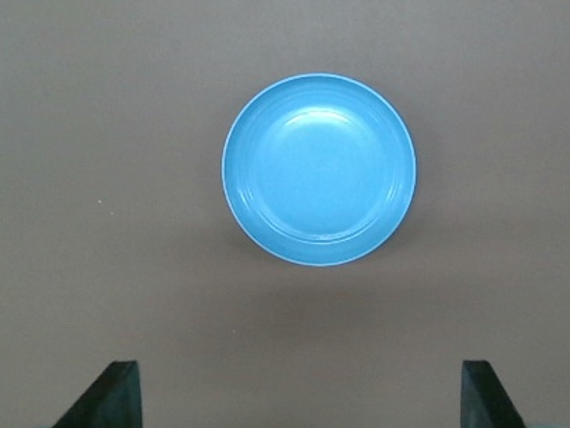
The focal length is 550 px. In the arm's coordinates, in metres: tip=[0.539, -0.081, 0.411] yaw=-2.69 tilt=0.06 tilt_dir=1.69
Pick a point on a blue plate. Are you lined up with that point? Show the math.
Blue plate: pixel (319, 171)
Spot straight below the gripper: (335, 169)
Error right in the picture ≈ -0.017 m
Error up in the picture ≈ -0.002 m
Picture right, in the arm's axes = (cos(yaw), sin(yaw)) = (cos(-2.69), sin(-2.69)) = (-0.900, -0.436)
Picture up, in the arm's axes = (-sin(yaw), cos(yaw)) = (0.436, -0.900)
Move = error right · picture right + error up · picture up = -0.017 · (-0.900, -0.436) + (-0.002) · (0.436, -0.900) = (0.014, 0.009) m
New position = tip + move = (0.539, -0.081) + (0.014, 0.009) = (0.553, -0.072) m
Distance to move = √(0.014² + 0.009²) = 0.017 m
Lined up (within 0.02 m)? 0.017 < 0.02, so yes
